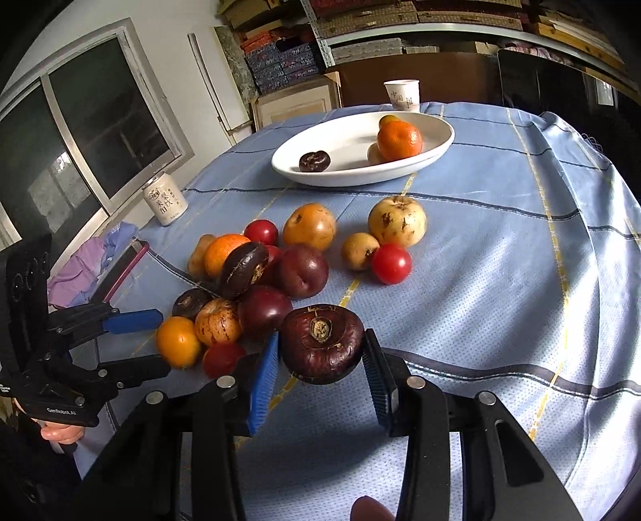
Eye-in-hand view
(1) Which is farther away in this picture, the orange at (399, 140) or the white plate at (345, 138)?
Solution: The farther one is the white plate.
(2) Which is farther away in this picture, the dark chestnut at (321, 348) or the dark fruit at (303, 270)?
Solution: The farther one is the dark fruit.
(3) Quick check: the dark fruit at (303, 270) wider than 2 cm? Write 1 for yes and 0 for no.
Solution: 1
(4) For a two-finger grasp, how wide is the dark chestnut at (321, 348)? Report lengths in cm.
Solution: Just about 3.9 cm.
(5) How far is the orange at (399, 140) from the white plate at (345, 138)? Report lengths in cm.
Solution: 20.0 cm
